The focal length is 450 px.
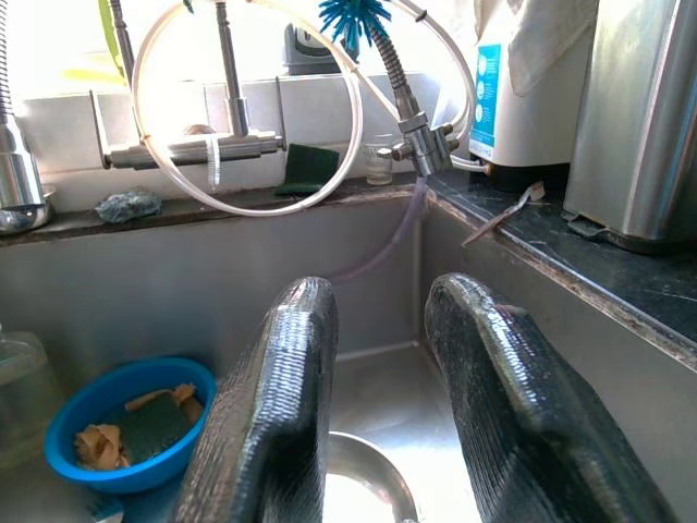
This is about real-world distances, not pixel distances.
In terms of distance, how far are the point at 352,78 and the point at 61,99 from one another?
31.5 cm

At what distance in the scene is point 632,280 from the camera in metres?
0.287

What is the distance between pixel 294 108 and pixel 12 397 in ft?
1.409

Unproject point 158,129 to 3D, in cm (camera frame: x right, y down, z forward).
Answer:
(-20.0, -13.4, 44.2)

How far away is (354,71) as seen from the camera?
0.441 meters

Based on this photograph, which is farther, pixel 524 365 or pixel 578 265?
pixel 578 265

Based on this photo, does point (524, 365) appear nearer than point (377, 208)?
Yes

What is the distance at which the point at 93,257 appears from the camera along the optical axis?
1.514 feet

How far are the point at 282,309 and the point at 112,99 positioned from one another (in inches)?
19.18

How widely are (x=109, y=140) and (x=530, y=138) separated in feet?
1.459

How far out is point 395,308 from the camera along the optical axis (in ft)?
1.892

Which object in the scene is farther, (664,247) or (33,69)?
(33,69)

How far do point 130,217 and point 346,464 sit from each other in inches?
13.20

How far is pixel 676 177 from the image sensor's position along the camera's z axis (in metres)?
0.303

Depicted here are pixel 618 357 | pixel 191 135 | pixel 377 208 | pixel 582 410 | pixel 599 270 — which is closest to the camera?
pixel 582 410

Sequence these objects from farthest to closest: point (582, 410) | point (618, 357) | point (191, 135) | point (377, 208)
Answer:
point (377, 208) > point (191, 135) > point (618, 357) > point (582, 410)

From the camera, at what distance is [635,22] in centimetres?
29.4

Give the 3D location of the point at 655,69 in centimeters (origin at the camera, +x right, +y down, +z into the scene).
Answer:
(20.3, -12.8, 28.7)

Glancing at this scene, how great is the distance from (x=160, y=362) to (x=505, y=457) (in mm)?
518

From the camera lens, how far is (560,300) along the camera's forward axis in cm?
30.6

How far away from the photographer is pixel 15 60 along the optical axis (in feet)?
1.524

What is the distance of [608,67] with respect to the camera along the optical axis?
1.059 feet

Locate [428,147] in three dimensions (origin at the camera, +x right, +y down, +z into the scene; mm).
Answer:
(66, -97, 372)
